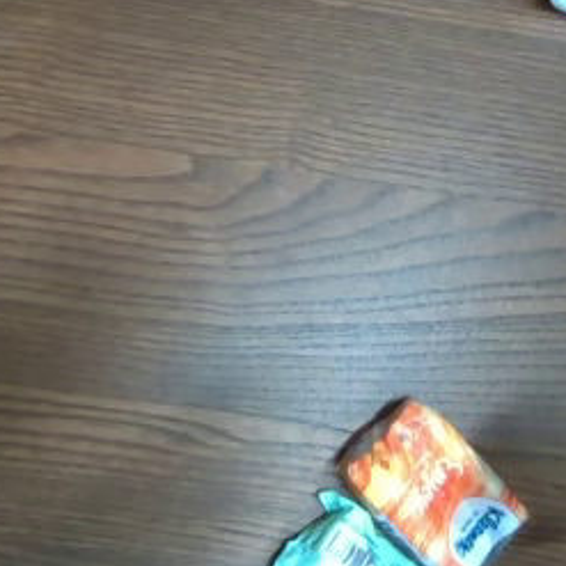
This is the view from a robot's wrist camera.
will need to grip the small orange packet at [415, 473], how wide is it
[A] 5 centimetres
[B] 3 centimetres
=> [A] 5 centimetres
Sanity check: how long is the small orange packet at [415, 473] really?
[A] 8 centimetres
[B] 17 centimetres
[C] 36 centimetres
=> [A] 8 centimetres
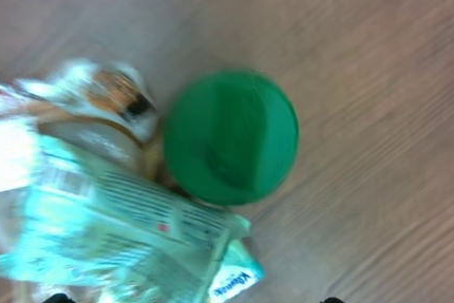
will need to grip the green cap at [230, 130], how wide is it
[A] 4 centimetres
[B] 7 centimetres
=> [B] 7 centimetres
